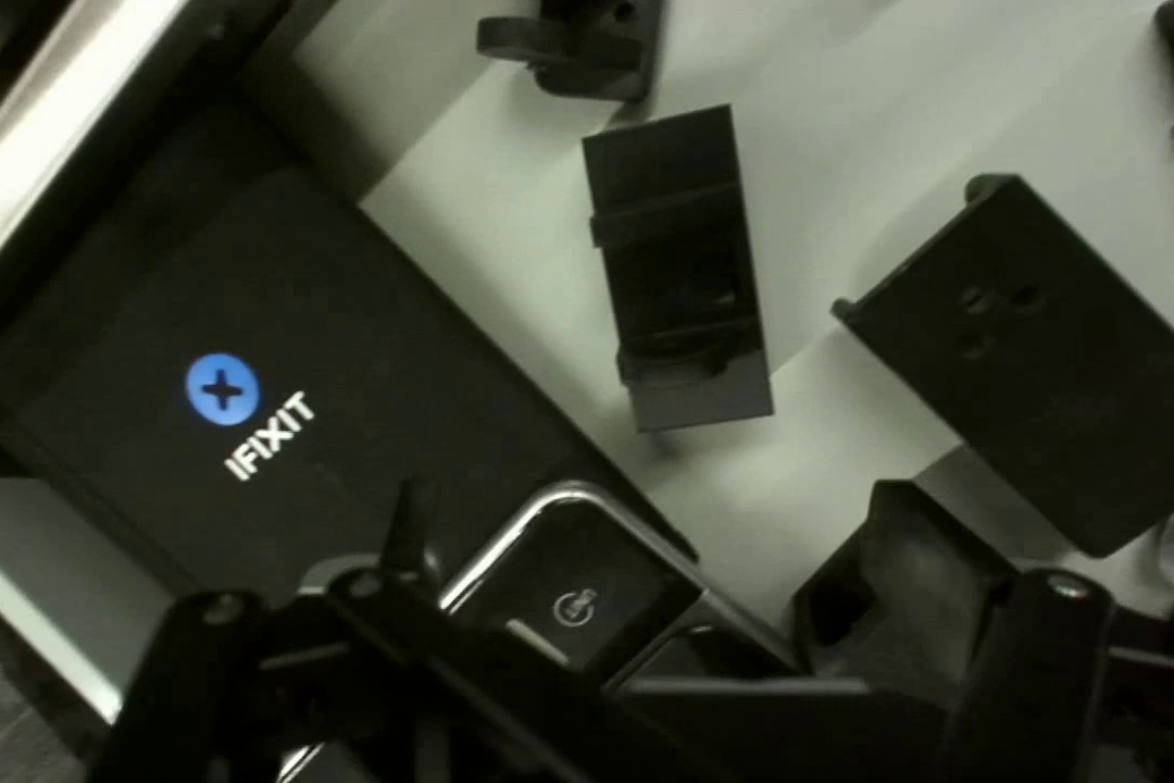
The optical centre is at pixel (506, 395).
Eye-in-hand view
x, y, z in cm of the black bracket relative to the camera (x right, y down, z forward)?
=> 11.4, -0.8, 17.2
